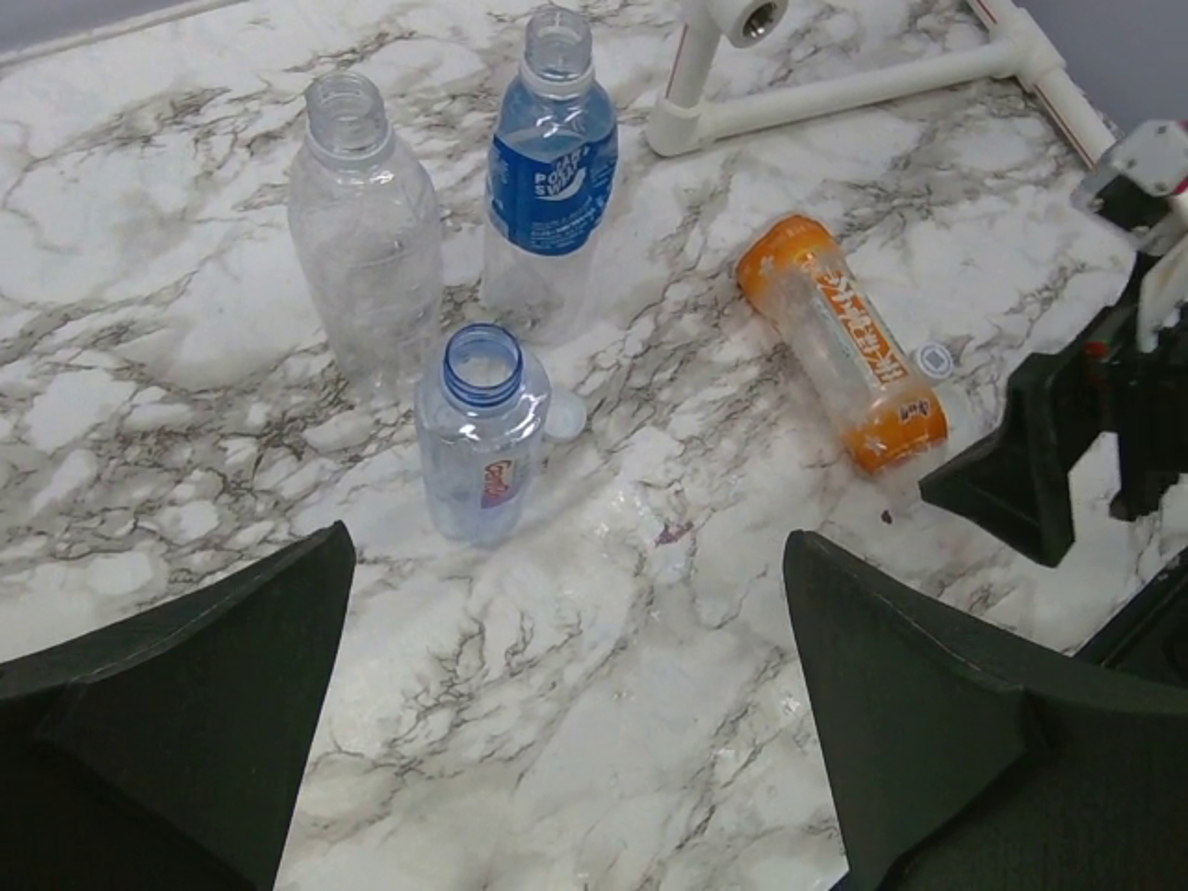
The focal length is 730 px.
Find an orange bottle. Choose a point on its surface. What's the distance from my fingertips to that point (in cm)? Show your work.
Where the fingertips would meet: pixel (567, 546), depth ≈ 14.9 cm
Orange bottle: pixel (884, 409), depth ≈ 43.7 cm
Forward = object depth - fingertip depth = 43.7 - 14.9 = 28.8 cm
Right of the fingertips ≈ 17.8 cm
Down from the fingertips ≈ -4.6 cm
Straight-line distance = √(forward² + right² + down²) = √(28.8² + 17.8² + (-4.6)²) = 34.2 cm
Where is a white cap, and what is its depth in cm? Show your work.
Pixel: (567, 409)
Edge pixels: (565, 390), (565, 440)
Span in the image = 440 - 390 = 50 px
Actual span ≈ 3.3 cm
Distance from the camera = focal length × actual span / span in the image = 730 × 3.3 / 50 = 48.2 cm
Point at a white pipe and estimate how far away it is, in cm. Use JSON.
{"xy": [995, 60], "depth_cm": 63.5}
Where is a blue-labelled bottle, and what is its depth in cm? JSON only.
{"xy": [554, 147], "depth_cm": 32.2}
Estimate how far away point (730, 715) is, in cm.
41.7
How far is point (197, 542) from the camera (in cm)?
39.7
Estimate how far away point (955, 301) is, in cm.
55.1
